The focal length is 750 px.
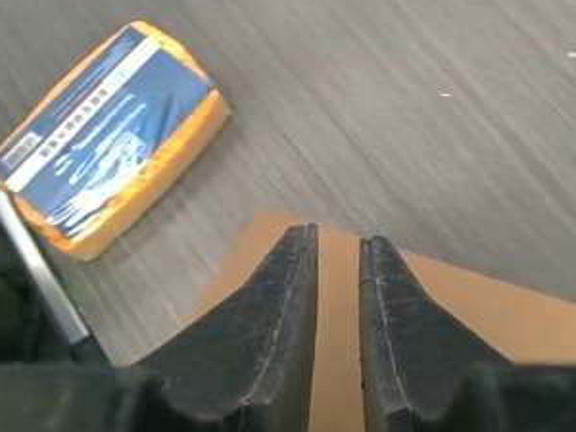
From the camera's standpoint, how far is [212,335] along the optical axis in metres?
0.094

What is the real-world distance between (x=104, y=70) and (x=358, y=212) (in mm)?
146

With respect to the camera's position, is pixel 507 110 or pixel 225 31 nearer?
pixel 507 110

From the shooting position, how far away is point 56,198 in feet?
1.198

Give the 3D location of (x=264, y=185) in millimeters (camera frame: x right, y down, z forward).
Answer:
(-12, -16, 390)

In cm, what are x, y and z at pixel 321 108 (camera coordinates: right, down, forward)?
(1.8, -5.8, 39.8)

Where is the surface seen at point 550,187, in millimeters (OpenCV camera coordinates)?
(133, -15, 371)

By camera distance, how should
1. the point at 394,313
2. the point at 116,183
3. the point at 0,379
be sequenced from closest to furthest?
the point at 0,379 < the point at 394,313 < the point at 116,183

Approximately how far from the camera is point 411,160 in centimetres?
38.4

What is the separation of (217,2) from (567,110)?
0.202 m

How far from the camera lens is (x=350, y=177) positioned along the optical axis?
1.266 ft

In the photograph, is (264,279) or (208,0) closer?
(264,279)

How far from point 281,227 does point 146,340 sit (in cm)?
20.6

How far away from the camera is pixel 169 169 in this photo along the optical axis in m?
0.377

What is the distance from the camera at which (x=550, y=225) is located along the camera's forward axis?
366 millimetres

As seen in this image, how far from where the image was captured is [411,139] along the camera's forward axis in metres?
0.387

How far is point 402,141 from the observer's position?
387 mm

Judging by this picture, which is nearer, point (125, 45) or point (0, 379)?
point (0, 379)

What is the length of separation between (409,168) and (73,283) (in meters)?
0.179

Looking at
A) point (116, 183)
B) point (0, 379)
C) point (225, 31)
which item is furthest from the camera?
point (225, 31)

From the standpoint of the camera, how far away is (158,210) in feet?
1.294

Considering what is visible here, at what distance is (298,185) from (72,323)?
13.1 centimetres

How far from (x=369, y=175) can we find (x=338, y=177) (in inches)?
0.62
